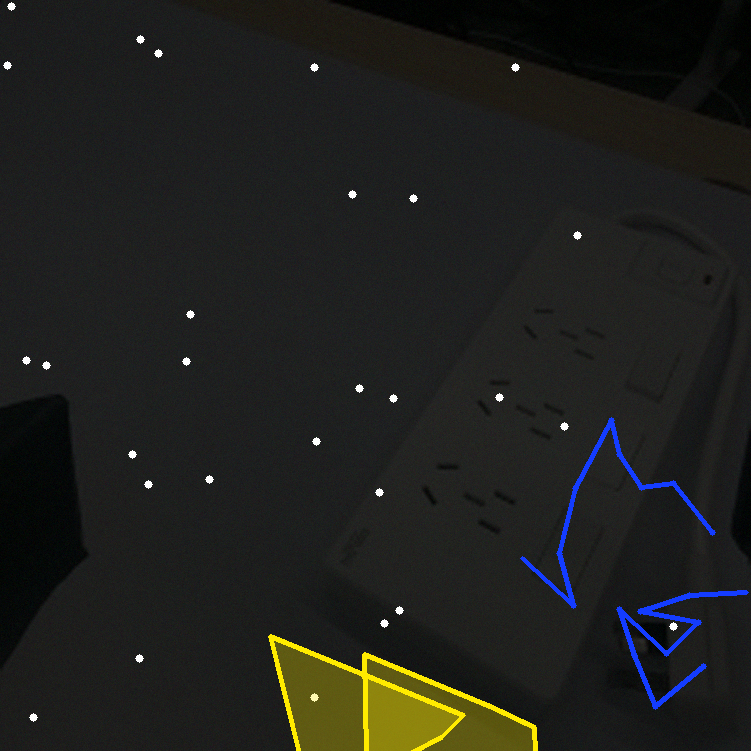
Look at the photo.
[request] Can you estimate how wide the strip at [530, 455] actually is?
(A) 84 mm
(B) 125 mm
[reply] A
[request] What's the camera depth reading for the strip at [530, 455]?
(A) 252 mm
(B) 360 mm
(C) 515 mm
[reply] A
